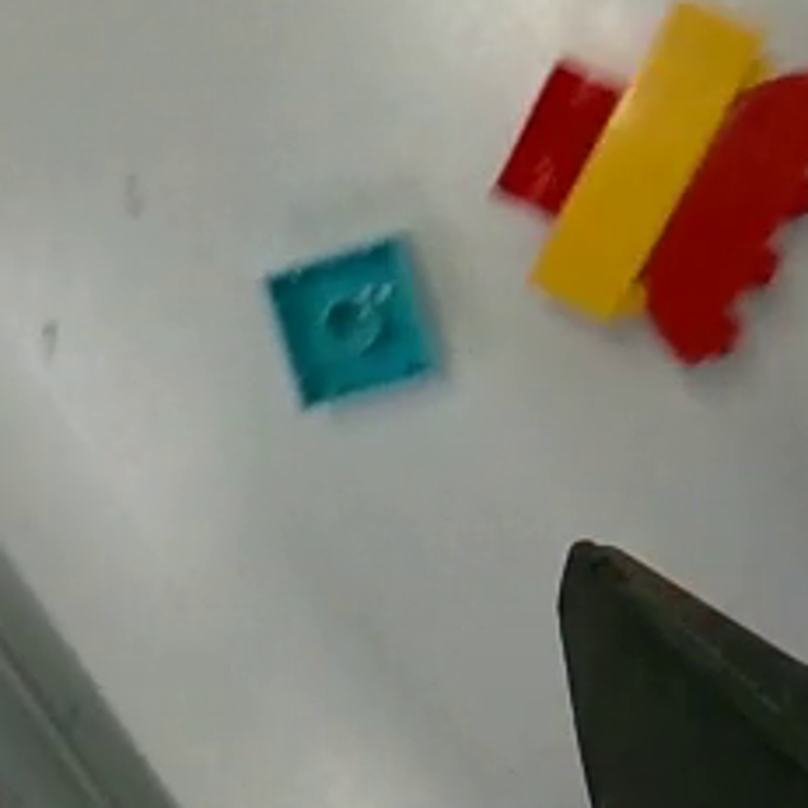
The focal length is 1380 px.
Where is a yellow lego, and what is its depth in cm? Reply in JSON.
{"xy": [701, 61], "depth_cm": 26.1}
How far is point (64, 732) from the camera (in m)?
0.359
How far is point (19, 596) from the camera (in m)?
0.355
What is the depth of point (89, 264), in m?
0.332
